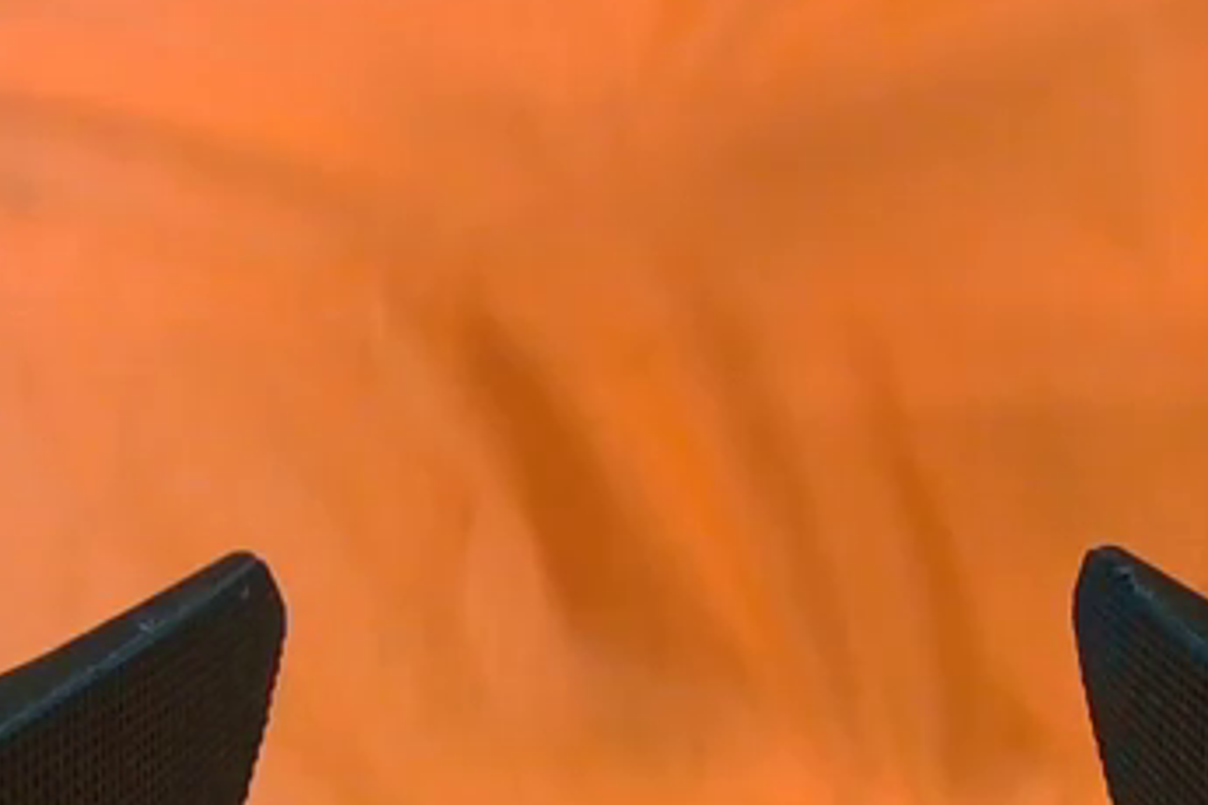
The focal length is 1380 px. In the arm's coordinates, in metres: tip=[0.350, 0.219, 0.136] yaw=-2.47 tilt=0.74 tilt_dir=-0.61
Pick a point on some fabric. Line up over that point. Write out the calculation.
Fabric: pixel (681, 183)
Where the gripper would land: (852, 402)
Error right in the picture ≈ -0.032 m
Error up in the picture ≈ 0.041 m
Picture right, in the arm's axes = (cos(yaw), sin(yaw)) = (cos(-2.47), sin(-2.47)) = (-0.783, -0.622)
Picture up, in the arm's axes = (-sin(yaw), cos(yaw)) = (0.622, -0.783)
Move = error right · picture right + error up · picture up = -0.032 · (-0.783, -0.622) + 0.041 · (0.622, -0.783) = (0.051, -0.012) m
Target = tip + move = (0.350, 0.219) + (0.051, -0.012) = (0.401, 0.207) m
Length of the move = √(0.051² + (-0.012)²) = 0.052 m
Lined up to begin with (within 0.02 m)? 0.052 ≥ 0.02, so no
